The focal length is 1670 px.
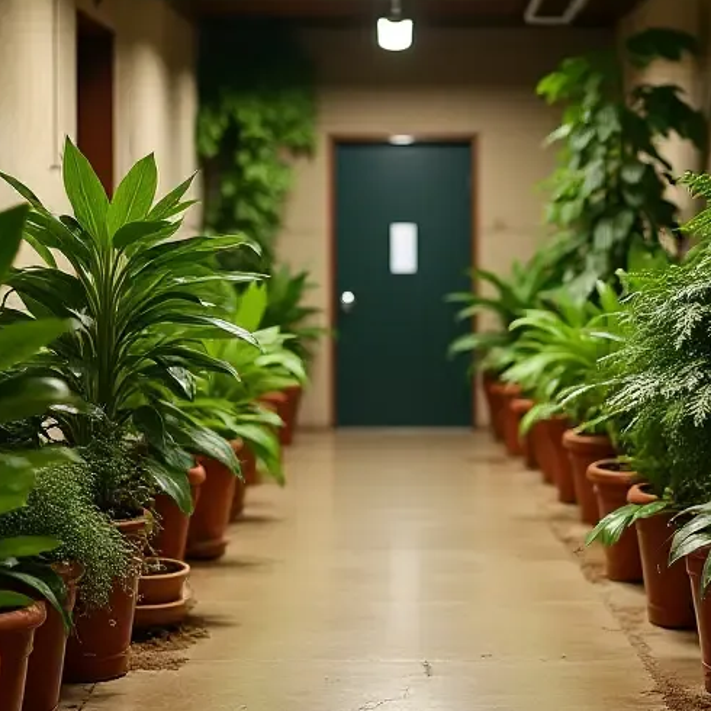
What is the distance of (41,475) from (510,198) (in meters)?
7.94

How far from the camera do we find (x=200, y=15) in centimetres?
1099

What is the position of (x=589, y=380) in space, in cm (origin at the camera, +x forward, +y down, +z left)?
(661, 10, -93)

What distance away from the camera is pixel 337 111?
1126 cm

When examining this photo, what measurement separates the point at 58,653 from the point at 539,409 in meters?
3.47

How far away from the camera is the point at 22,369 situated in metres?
4.22

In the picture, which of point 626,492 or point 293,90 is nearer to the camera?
point 626,492

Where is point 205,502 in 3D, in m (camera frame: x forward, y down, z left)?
(6.19, 0.55, 0.56)

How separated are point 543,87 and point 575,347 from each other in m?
1.70

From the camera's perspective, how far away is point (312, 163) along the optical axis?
11.3 metres

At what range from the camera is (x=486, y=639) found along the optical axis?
486 centimetres

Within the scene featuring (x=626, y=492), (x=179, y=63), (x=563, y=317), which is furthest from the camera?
(x=179, y=63)

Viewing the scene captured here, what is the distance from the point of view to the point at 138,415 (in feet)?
14.9

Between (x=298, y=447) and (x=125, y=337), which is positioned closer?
(x=125, y=337)

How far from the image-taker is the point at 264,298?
707 cm

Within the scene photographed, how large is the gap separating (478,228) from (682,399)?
7.36 meters

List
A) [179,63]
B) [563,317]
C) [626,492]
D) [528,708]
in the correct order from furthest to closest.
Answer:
[179,63]
[563,317]
[626,492]
[528,708]

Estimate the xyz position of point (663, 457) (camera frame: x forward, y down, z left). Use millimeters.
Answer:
(4570, 282, -851)

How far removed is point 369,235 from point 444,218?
1.74 ft

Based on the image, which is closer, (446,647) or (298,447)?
(446,647)

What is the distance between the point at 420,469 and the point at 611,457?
2511mm

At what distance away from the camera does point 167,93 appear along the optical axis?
9.70 m

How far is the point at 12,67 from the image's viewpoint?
6139mm
